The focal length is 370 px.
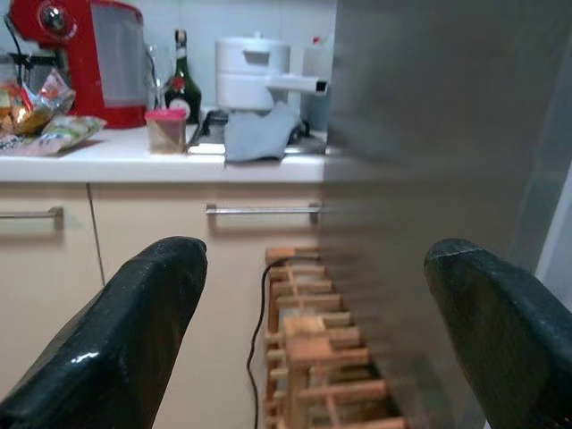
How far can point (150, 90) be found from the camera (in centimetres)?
91.9

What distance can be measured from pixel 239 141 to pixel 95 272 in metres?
0.33

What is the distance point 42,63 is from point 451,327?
998mm

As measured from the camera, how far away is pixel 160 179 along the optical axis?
1.867 ft

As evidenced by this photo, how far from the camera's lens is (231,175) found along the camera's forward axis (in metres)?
0.58

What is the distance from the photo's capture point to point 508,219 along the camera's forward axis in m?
0.20

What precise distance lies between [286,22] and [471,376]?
108.9 cm

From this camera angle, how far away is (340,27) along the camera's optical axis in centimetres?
47.5

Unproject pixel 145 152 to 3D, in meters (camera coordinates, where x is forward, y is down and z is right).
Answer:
(0.610, -0.105, -0.239)

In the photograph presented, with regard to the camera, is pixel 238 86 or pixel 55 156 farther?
pixel 238 86

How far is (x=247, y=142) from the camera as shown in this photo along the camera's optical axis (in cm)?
59.5

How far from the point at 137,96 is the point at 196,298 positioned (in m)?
0.90

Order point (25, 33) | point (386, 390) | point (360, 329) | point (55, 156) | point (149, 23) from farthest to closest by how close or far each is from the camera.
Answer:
1. point (149, 23)
2. point (25, 33)
3. point (55, 156)
4. point (360, 329)
5. point (386, 390)

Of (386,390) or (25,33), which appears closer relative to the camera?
(386,390)

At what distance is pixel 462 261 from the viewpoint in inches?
3.33

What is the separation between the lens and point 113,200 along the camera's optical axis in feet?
1.91

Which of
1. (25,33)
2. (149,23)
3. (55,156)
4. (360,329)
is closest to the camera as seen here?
(360,329)

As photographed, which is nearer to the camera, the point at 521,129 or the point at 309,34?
the point at 521,129

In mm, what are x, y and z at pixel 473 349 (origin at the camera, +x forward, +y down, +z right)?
(80, 30, 41)

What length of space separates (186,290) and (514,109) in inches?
7.51

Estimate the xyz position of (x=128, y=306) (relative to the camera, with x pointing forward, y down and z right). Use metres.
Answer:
(0.063, 0.016, -0.028)

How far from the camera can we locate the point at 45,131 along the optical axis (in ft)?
1.90

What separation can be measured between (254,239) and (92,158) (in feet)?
0.93
